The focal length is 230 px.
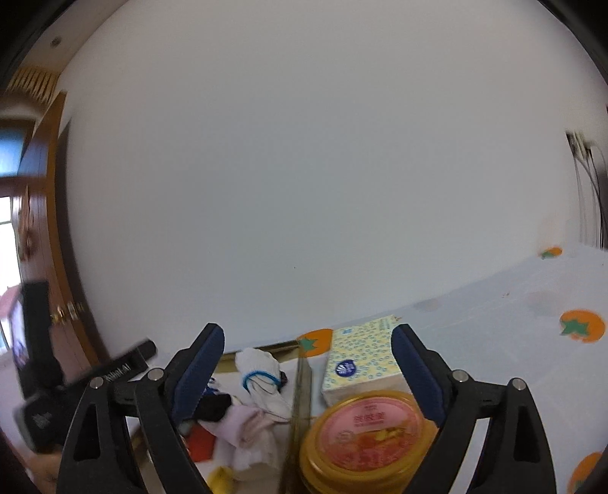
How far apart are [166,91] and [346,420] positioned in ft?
2.35

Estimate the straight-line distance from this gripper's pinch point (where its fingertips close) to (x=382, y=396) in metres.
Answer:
0.10

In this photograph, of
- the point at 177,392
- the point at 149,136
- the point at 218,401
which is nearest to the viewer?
the point at 177,392

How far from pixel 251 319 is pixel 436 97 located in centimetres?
61.1

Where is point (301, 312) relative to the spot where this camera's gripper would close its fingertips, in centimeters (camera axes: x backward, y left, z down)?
(-33.4, 1.2, 6.4)

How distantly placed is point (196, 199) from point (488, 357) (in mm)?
570

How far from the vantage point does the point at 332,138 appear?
1.265ft

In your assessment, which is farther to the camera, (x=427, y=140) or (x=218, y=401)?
(x=427, y=140)

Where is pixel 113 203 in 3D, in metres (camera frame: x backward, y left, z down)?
(-0.480, 0.551, -0.166)

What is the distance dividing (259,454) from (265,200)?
0.40 meters

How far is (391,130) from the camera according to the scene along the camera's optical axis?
0.37 metres

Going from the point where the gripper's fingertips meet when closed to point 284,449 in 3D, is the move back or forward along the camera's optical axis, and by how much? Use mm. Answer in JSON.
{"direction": "forward", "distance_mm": 43}

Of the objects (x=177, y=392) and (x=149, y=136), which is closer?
(x=177, y=392)

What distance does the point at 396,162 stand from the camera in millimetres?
378

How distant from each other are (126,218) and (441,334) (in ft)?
2.43

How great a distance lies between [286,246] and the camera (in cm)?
44.0

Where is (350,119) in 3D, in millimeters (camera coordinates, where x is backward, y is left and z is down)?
(-372, -81, -265)

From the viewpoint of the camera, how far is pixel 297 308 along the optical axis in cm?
46.2

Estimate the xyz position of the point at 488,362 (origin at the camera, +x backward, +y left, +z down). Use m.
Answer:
(-0.192, -0.210, 0.117)

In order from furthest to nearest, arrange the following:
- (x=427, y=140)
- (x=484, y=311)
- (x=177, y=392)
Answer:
(x=427, y=140) > (x=484, y=311) > (x=177, y=392)

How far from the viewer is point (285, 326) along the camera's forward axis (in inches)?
18.65

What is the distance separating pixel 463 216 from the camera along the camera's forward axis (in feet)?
1.24

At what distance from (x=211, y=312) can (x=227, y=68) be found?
1.843 feet

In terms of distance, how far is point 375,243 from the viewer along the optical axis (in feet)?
1.36

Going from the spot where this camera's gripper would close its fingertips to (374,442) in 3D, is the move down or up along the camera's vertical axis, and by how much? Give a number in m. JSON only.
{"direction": "down", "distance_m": 0.086}

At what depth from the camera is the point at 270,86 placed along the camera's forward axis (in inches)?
14.63

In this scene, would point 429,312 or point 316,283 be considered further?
point 316,283
